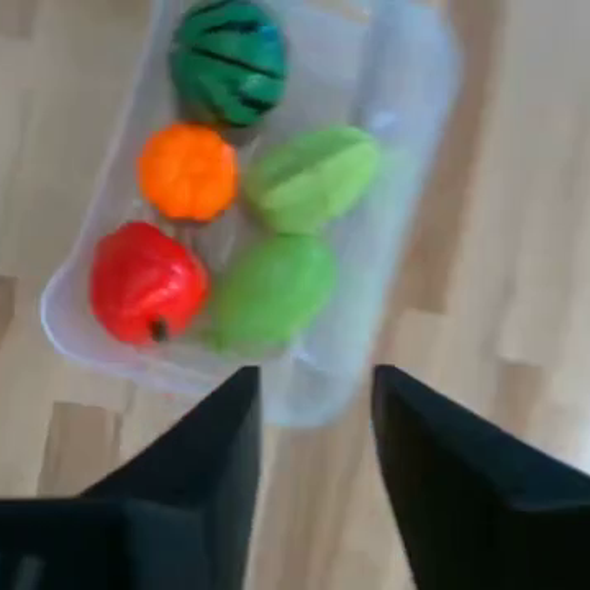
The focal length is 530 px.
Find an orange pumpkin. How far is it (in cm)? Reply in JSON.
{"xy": [189, 163], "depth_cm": 25.3}
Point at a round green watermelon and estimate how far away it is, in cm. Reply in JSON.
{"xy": [228, 48], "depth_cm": 24.3}
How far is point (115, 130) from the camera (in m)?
0.286
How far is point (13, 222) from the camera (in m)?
0.281
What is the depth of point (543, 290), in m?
0.334
